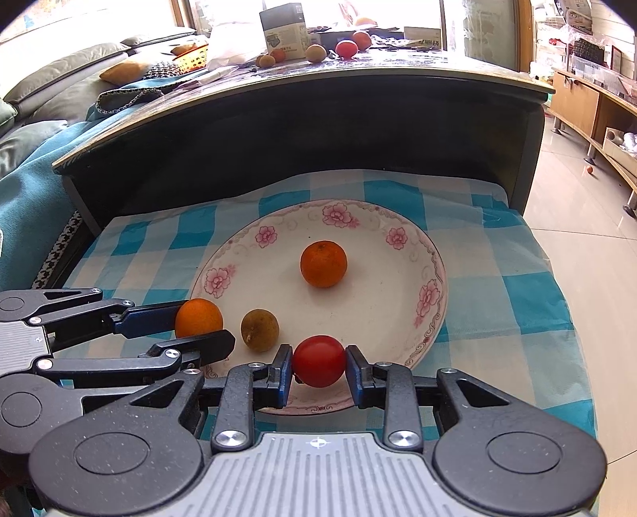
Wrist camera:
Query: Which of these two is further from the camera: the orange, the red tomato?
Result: Between the orange and the red tomato, the more distant from the lens is the orange.
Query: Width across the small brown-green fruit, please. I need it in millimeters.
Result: The small brown-green fruit measures 27 mm across.
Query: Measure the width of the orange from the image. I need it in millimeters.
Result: The width across the orange works out to 35 mm.
